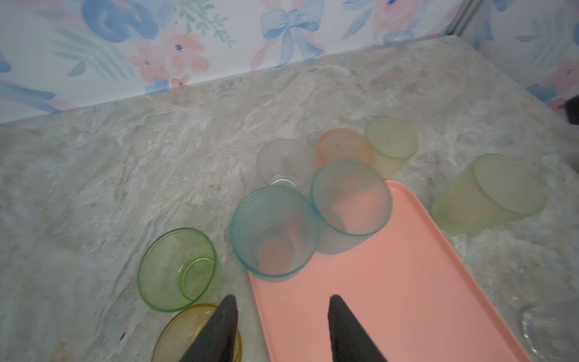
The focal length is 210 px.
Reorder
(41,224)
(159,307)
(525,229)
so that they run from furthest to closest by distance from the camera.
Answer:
(525,229)
(41,224)
(159,307)

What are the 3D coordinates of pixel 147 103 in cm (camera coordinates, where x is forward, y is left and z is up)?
(42.0, 28.2, 14.4)

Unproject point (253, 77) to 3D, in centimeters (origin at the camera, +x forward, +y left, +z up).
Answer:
(47.4, 8.0, 21.5)

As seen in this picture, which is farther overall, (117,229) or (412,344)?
(117,229)

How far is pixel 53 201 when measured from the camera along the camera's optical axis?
0.313 meters

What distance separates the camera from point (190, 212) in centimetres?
31.7

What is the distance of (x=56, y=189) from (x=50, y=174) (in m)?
0.033

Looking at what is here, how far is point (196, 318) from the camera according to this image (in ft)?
0.627

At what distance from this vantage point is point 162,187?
1.094 ft

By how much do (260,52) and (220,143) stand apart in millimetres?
243

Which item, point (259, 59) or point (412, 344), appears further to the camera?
point (259, 59)

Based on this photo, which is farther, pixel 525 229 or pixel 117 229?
pixel 525 229

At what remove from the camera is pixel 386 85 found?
1.589 ft

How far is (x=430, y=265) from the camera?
11.59 inches

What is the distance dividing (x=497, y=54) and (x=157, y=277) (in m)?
0.876

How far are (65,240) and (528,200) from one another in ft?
1.892

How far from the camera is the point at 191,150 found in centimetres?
37.1

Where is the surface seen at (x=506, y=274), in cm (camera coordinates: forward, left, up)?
(29.8, -29.9, -12.1)

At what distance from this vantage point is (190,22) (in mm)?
395

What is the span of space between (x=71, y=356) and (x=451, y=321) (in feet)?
1.455

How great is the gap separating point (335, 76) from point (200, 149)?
33.4 centimetres

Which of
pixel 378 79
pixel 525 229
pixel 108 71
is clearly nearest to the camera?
pixel 525 229

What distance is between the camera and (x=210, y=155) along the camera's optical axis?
368 millimetres
